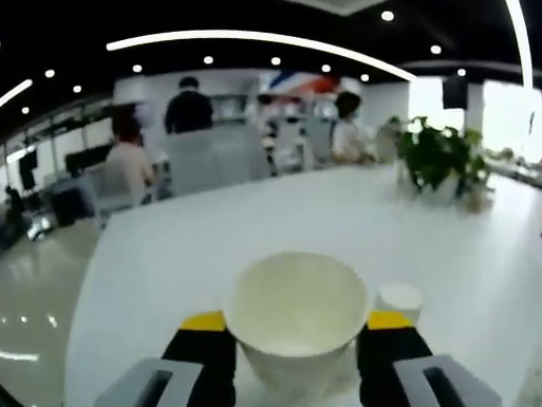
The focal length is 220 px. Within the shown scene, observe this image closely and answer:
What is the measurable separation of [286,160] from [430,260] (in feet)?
8.143

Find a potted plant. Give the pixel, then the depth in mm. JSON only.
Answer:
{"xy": [440, 155], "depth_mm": 549}

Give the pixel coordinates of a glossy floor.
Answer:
(14, 303)

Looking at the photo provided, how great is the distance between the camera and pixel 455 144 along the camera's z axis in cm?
51.2

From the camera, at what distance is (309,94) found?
17.613 feet

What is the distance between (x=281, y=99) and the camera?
5.123 metres

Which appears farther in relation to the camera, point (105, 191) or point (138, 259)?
point (105, 191)

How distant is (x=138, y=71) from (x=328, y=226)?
509.7 centimetres

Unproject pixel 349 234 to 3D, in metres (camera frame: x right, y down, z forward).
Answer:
(0.180, 0.070, 0.496)

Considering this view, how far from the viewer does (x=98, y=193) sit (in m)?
1.542

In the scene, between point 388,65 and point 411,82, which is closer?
point 388,65

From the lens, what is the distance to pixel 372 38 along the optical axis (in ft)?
10.939

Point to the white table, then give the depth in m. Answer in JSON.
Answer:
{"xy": [246, 225], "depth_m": 0.579}

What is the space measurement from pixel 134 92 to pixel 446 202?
206.83 inches

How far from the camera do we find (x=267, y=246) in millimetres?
472

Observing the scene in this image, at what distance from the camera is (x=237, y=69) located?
14.719ft

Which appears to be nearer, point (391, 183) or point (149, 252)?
point (149, 252)

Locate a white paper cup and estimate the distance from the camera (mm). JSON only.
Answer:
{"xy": [296, 295], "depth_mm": 112}

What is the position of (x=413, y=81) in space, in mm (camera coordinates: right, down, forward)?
(3711, -3342, 4494)

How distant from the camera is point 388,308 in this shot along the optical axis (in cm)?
18.0

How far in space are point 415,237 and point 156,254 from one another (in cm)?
60.4
